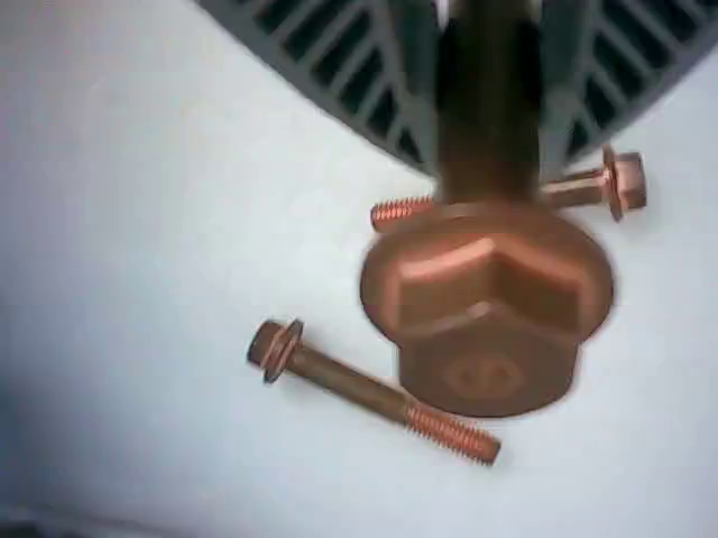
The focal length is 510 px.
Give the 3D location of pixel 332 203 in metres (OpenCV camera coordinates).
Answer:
(-0.008, -0.035, 0.299)

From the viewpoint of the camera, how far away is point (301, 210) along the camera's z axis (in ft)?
0.975

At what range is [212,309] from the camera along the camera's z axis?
0.289 m

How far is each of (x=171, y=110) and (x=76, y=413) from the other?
0.570ft

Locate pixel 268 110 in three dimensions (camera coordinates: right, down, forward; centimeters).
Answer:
(-4.5, -8.8, 29.5)

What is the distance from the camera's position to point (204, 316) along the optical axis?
11.35 inches

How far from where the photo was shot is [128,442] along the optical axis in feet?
0.920

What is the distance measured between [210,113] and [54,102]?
82mm

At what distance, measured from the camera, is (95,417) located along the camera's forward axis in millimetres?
279

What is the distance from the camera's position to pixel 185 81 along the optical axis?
28.8cm

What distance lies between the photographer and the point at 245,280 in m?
0.292

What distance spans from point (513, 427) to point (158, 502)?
0.208 metres

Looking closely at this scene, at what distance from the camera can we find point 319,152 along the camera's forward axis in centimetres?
29.9

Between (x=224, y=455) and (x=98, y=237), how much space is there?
5.52 inches
